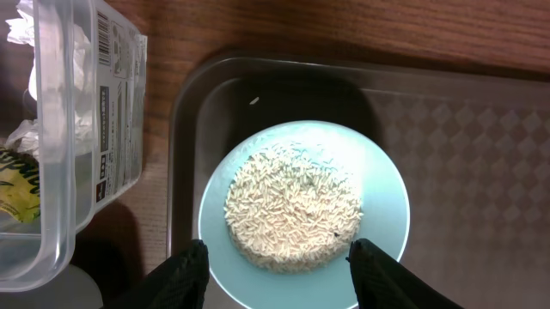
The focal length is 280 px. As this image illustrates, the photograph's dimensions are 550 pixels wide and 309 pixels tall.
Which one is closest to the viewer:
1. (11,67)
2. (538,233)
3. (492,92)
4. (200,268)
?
(200,268)

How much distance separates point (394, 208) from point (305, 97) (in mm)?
92

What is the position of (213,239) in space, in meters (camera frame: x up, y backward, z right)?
(-0.051, -0.169, -0.039)

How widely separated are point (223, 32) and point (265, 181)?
10.4 cm

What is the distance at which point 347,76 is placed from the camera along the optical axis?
0.192 metres

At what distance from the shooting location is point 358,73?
19.1cm

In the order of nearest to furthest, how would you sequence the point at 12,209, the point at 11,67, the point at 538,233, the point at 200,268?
the point at 200,268 → the point at 12,209 → the point at 11,67 → the point at 538,233

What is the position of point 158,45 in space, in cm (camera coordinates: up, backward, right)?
(7.3, -18.3, -7.8)

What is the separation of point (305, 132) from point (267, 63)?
0.052 meters

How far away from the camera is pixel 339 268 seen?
19.6 cm

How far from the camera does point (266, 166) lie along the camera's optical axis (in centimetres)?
19.2

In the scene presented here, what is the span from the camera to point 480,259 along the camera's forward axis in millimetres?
223

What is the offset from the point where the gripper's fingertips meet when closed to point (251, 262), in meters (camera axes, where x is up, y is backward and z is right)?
(-0.040, -0.097, -0.017)

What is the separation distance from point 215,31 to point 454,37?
0.546ft

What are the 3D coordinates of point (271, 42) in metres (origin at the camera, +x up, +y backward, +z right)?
(0.076, -0.188, -0.004)

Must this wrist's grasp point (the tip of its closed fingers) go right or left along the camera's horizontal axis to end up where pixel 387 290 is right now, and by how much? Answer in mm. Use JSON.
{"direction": "right", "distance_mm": 26}

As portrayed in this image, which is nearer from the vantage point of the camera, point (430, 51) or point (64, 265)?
point (64, 265)

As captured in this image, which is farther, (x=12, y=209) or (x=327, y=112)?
(x=327, y=112)

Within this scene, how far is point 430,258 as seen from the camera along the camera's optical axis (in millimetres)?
220

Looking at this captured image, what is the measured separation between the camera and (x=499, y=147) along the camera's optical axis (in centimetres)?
20.9

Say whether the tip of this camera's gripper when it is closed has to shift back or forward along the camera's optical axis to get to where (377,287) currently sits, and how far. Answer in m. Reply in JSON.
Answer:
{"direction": "back", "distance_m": 0.024}

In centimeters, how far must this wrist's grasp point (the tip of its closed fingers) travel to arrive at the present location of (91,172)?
8.9

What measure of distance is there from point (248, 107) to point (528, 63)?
0.677 feet

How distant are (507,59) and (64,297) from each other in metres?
0.330

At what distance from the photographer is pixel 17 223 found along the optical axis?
139 millimetres

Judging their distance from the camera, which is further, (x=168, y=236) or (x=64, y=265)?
(x=168, y=236)

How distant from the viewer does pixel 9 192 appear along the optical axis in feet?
0.481
